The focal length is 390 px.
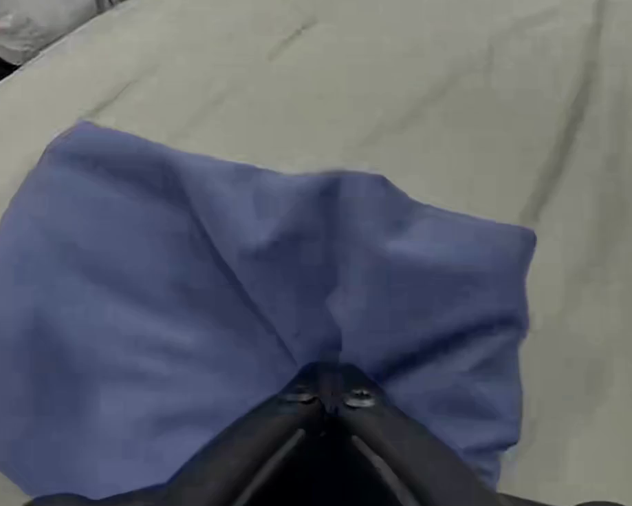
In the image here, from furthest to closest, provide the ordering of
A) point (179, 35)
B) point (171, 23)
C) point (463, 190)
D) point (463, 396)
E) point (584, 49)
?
point (171, 23) → point (179, 35) → point (584, 49) → point (463, 190) → point (463, 396)

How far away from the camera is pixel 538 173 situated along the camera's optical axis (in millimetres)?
173

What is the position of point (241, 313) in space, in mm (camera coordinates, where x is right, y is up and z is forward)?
(-26, -22, 137)

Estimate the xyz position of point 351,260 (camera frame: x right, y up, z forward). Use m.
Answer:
(0.011, -0.002, 0.122)

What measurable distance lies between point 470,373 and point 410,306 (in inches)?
1.10

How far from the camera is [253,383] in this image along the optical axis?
5.12 inches

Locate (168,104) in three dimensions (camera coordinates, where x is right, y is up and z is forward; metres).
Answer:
(-0.135, 0.129, 0.319)

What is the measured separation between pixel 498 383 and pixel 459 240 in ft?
0.152

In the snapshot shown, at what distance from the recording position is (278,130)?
0.247 meters

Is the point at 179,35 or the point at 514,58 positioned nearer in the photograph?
the point at 514,58

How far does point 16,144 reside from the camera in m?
0.378

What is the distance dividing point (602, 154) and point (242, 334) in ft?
0.659

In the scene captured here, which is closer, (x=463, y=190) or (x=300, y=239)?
(x=300, y=239)

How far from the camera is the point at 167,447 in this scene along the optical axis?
0.120m

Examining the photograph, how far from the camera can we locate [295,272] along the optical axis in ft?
0.416

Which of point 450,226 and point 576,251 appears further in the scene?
point 576,251

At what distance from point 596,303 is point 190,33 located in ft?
1.838

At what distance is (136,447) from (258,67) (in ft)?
1.036

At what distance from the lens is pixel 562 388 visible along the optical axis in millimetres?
113

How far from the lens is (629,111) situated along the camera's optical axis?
0.606ft

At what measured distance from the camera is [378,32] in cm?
32.4

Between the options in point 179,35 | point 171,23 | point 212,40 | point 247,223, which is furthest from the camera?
point 171,23

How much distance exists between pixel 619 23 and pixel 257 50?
378 mm
